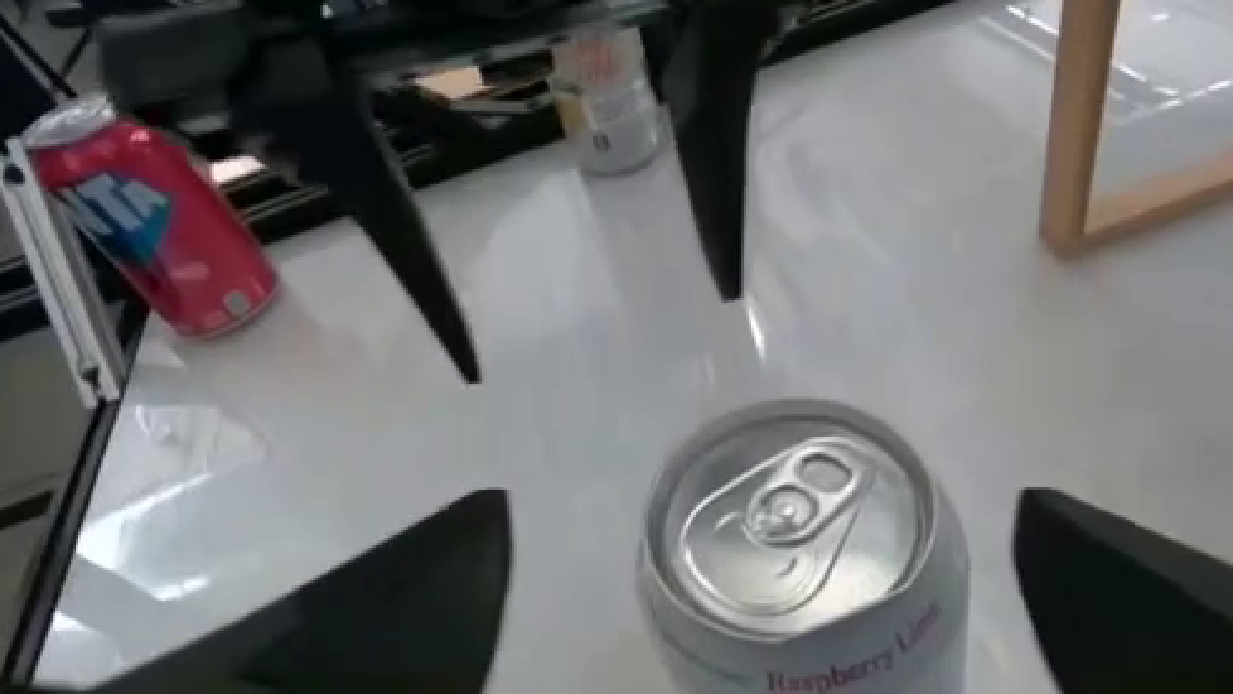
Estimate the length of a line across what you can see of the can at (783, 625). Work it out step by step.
Real size ≈ 5.8 cm
Opposite edges: (649, 625), (966, 625)
Size in the image = 966 - 649 = 317 px
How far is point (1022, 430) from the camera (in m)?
0.30
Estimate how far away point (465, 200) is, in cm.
51.3
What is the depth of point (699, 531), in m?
0.15
